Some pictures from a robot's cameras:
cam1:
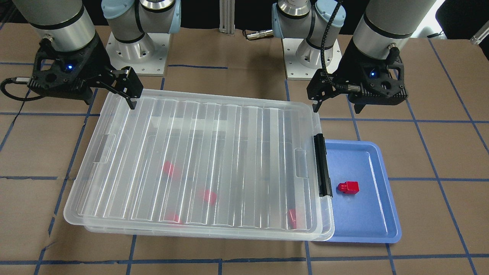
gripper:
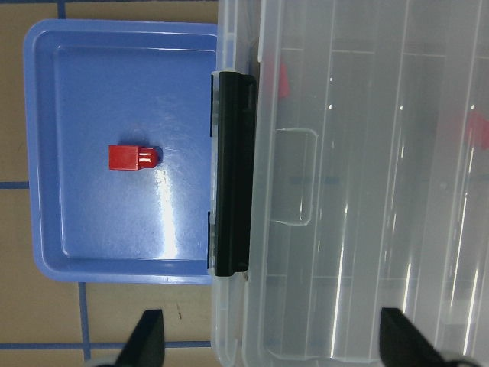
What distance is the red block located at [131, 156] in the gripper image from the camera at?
Approx. 17.3 inches
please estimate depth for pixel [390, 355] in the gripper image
Approx. 5.3 inches
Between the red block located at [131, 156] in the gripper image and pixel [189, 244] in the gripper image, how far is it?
Approx. 5.5 inches
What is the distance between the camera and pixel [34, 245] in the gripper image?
Approx. 18.0 inches
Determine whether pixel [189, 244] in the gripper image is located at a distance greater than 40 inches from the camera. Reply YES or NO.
NO
